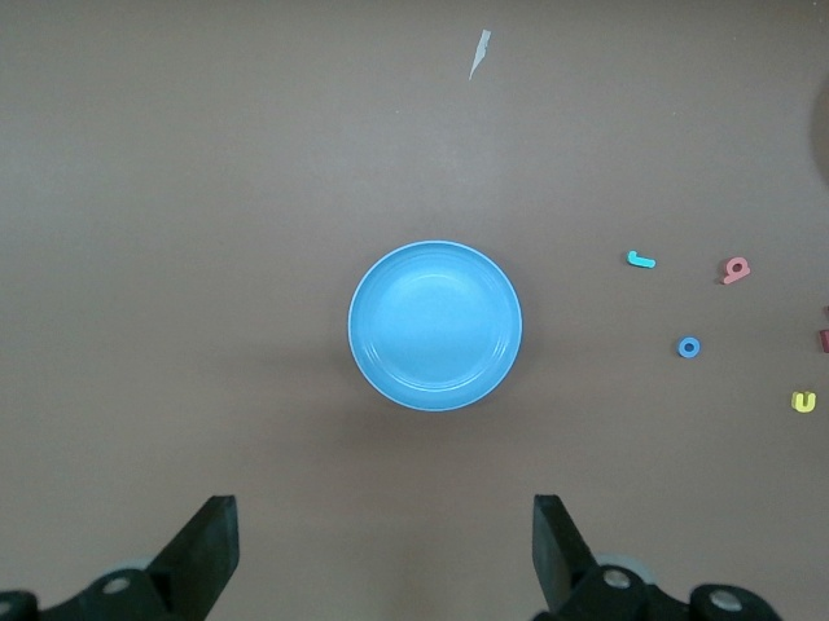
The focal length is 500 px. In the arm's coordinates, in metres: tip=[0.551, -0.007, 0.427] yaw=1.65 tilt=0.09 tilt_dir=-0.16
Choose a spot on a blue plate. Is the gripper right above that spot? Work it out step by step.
Blue plate: pixel (435, 309)
Spot straight below the gripper: (417, 303)
Gap right in the picture: about 0.021 m
Gap up in the picture: about -0.008 m
Picture right, in the arm's axes = (cos(yaw), sin(yaw)) = (cos(1.65), sin(1.65)) = (-0.079, 0.997)
Picture up, in the arm's axes = (-sin(yaw), cos(yaw)) = (-0.997, -0.079)
Move = gap right * picture right + gap up * picture up = 0.021 * (-0.079, 0.997) + (-0.008) * (-0.997, -0.079) = (0.006, 0.022) m
Target = tip + move = (0.551, -0.007) + (0.006, 0.022) = (0.557, 0.015) m
Distance to move = sqrt(0.006^2 + 0.022^2) = 0.023 m
Lined up (within 0.02 m)? 0.023 >= 0.02, so no
